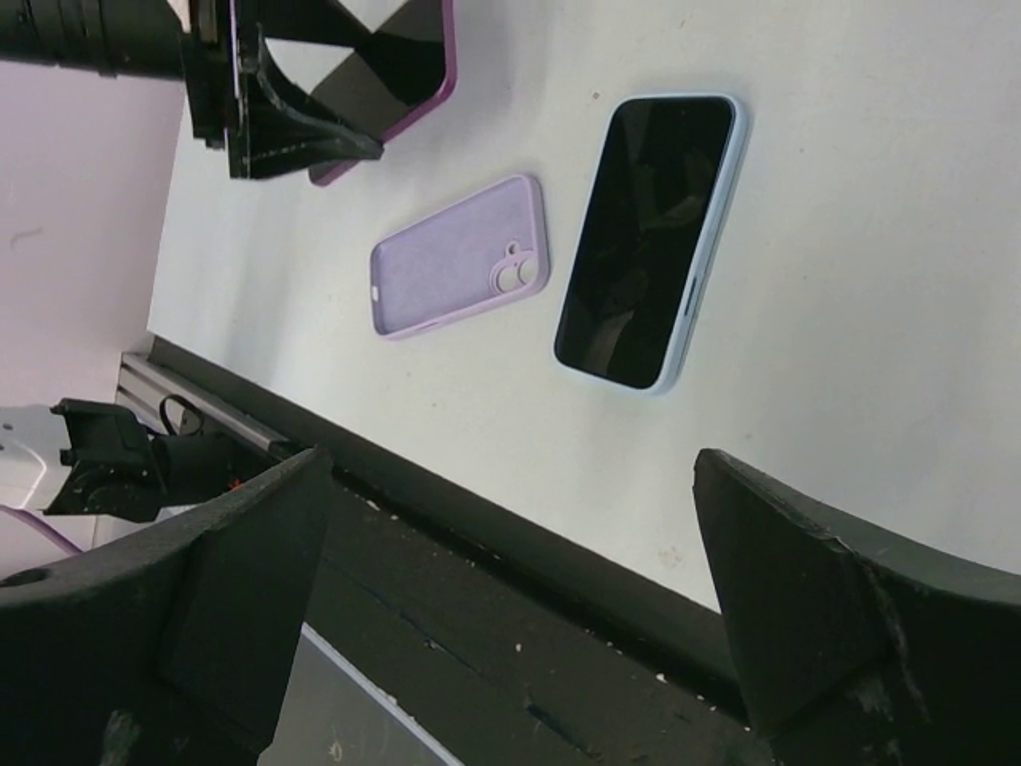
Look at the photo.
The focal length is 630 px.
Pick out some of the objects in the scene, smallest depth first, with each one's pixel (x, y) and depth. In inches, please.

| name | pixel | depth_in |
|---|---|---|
| light blue smartphone | [666, 173] | 12.1 |
| purple phone case | [444, 91] | 13.0 |
| purple phone case | [485, 251] | 15.6 |

